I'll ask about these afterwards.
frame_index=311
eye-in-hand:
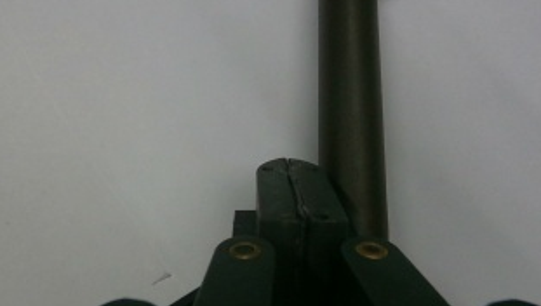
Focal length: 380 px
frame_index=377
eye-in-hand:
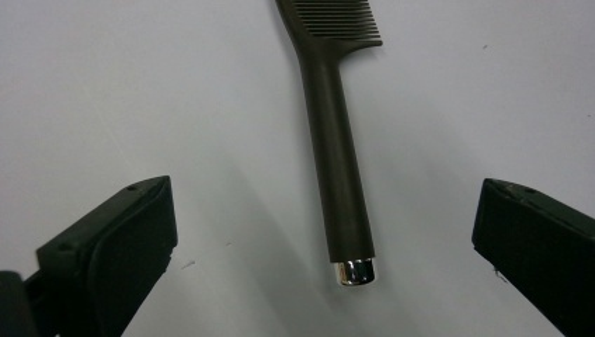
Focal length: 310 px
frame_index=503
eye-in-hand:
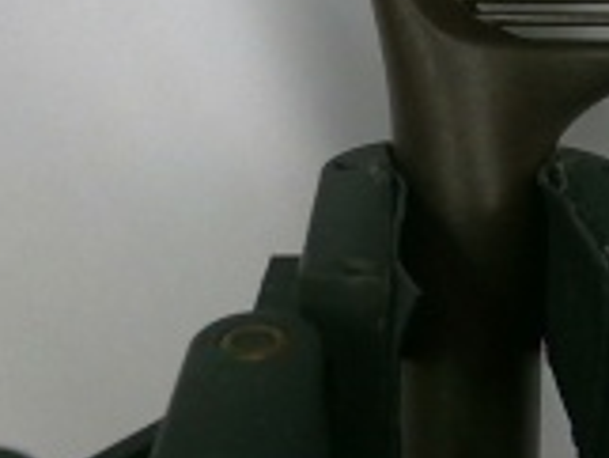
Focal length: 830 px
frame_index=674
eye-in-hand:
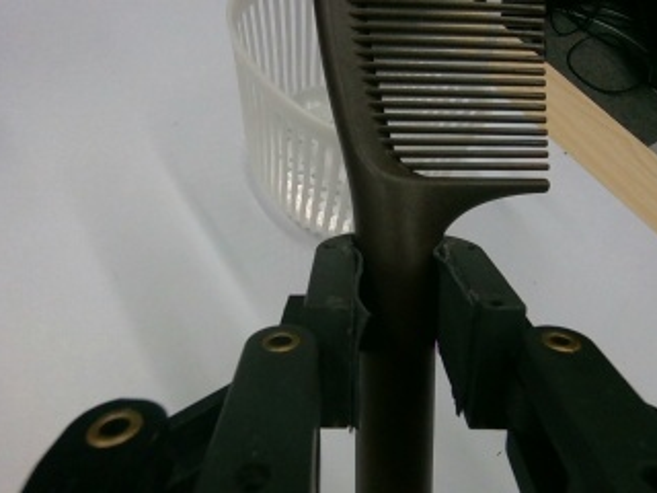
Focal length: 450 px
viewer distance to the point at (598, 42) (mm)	1488
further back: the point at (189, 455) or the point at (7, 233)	point at (7, 233)
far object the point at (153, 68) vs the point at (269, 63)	point at (153, 68)
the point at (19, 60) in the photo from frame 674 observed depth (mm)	314
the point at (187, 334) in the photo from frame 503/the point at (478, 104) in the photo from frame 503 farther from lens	point at (187, 334) in the photo from frame 503
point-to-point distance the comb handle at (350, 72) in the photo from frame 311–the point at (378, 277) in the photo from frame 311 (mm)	52
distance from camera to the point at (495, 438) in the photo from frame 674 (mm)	211
